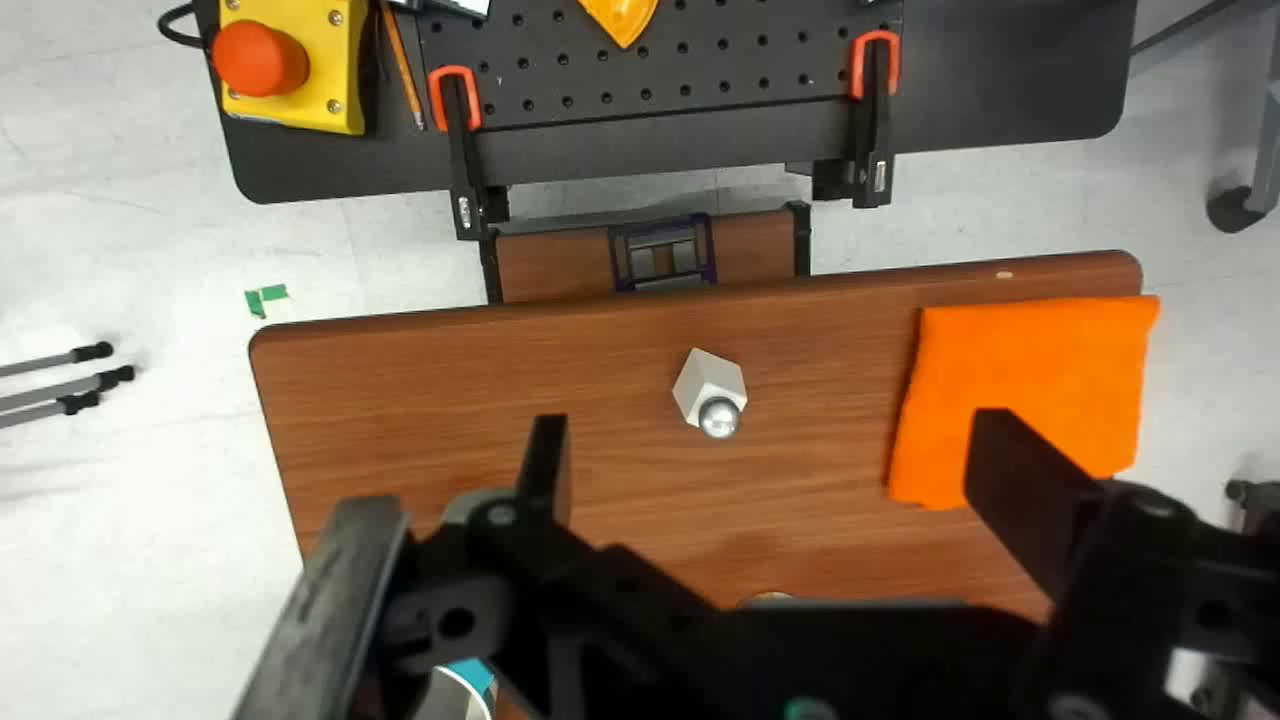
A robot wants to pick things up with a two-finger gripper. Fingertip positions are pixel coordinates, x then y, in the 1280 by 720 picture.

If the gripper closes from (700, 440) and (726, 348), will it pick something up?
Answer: Yes

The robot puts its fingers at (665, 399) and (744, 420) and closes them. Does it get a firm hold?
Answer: Yes

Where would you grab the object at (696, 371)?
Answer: [[665, 409], [759, 382]]

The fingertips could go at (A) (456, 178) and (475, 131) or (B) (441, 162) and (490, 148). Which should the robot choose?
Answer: B

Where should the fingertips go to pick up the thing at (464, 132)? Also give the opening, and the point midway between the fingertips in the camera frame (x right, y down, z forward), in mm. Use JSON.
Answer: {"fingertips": [[439, 161], [492, 148]], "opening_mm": 35, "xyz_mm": [-111, -131, 466]}

